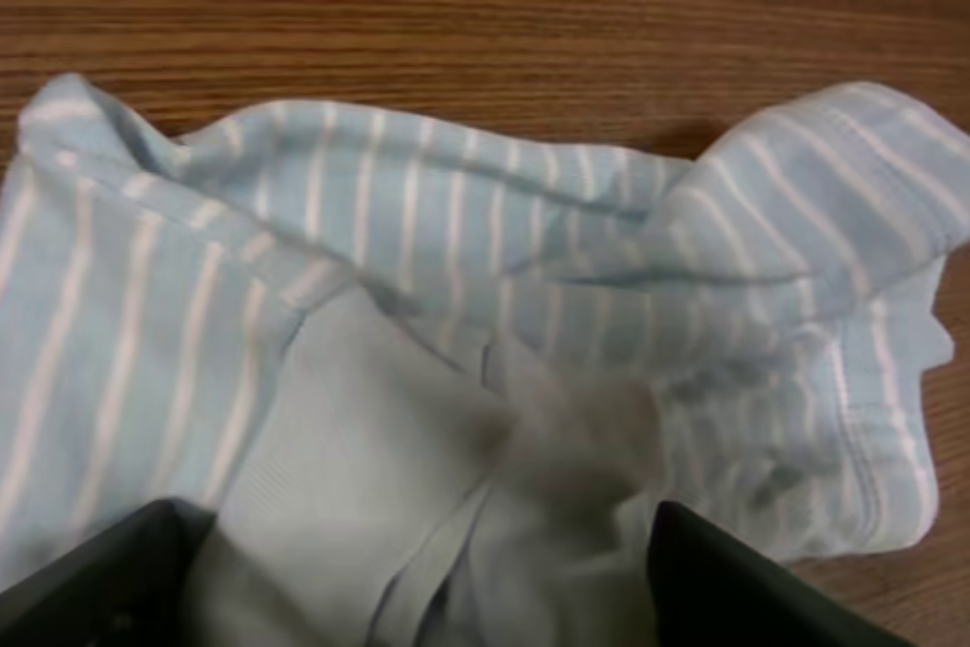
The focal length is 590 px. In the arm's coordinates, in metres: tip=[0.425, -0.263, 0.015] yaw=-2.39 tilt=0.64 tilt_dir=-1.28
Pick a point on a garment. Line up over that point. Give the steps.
Garment: pixel (475, 288)
Where the gripper would land: (415, 531)
Gap right in the image ≈ 0.016 m
Gap up in the image ≈ 0.044 m
Image right, in the arm's axes = (cos(yaw), sin(yaw)) = (cos(-2.39), sin(-2.39)) = (-0.731, -0.683)
Image up, in the arm's axes = (-sin(yaw), cos(yaw)) = (0.683, -0.731)
Move = gap right × image right + gap up × image up = 0.016 × (-0.731, -0.683) + 0.044 × (0.683, -0.731) = (0.018, -0.043) m
New position = tip + move = (0.425, -0.263) + (0.018, -0.043) = (0.443, -0.306) m
Length of the move = √(0.018² + (-0.043)²) = 0.047 m
Lined up before the move (within 0.02 m)? 0.047 ≥ 0.02, so no
